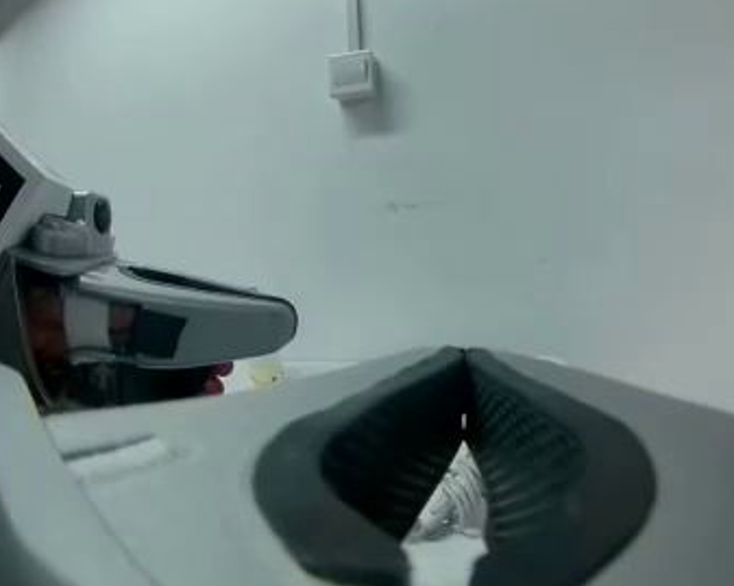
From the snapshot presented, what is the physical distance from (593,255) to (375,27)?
0.666 metres

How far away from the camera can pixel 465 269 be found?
0.638 m

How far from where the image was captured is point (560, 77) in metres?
0.463

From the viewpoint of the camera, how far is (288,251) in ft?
2.448

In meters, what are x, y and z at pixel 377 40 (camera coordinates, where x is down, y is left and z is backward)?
(-0.507, 0.006, -0.551)

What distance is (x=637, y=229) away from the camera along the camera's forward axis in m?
0.508

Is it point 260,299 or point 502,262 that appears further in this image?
point 502,262

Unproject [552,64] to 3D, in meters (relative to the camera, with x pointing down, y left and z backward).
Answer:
(-0.433, -0.346, -0.459)

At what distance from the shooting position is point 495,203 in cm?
58.1

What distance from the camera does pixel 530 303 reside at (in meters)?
0.619

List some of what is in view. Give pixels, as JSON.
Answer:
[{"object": "cord", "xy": [449, 499]}]

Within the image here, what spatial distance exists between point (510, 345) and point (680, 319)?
39.2 cm

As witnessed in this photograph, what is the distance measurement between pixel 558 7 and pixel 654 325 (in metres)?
0.730

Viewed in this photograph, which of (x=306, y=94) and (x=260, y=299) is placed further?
(x=306, y=94)

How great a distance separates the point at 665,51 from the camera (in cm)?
36.4

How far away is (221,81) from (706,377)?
1.377 meters

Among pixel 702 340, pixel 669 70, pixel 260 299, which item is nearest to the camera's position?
pixel 260 299

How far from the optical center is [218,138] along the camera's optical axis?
2.392 ft
